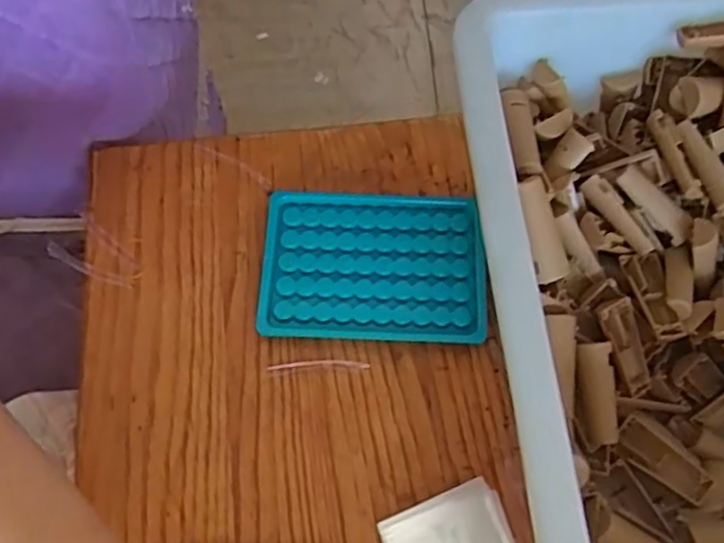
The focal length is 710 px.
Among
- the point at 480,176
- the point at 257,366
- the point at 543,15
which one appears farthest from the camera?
the point at 257,366

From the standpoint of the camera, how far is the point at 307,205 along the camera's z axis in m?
0.446

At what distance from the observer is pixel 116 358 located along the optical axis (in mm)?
411

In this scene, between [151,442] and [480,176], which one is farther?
[151,442]

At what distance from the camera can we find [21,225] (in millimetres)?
542

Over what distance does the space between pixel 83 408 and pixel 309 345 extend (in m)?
0.130

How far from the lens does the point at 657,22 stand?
370 mm

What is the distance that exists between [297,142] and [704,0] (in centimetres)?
25.2

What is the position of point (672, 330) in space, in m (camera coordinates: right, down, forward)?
(0.155, 0.029, 0.354)

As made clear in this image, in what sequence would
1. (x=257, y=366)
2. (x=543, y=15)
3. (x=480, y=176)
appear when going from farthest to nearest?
(x=257, y=366) → (x=543, y=15) → (x=480, y=176)

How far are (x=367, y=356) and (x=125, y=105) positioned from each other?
0.758 feet

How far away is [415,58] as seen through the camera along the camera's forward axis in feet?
3.843

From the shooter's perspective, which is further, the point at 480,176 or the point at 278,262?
the point at 278,262

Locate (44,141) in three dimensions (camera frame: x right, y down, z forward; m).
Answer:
(-0.206, -0.085, 0.466)

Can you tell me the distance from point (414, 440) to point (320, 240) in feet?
0.431

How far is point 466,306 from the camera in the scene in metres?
0.415

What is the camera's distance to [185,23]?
60.1 centimetres

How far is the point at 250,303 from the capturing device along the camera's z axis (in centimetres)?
42.3

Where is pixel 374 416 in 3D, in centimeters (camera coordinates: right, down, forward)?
(0.7, 8.1, 39.8)

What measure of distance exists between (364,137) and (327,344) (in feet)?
0.481

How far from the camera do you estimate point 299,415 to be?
398mm

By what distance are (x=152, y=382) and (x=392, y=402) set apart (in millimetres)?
136

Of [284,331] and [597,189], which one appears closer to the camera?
[597,189]
